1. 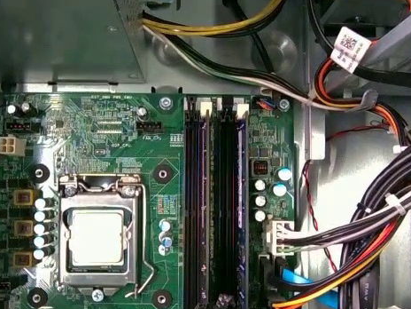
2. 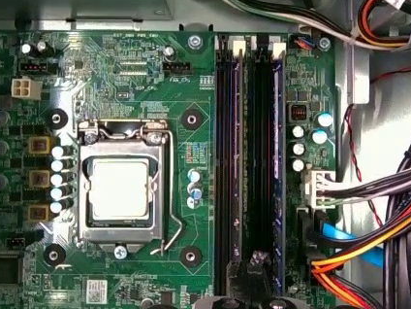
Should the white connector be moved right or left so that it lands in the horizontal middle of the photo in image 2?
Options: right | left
right
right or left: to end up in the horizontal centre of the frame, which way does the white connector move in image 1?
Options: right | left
right
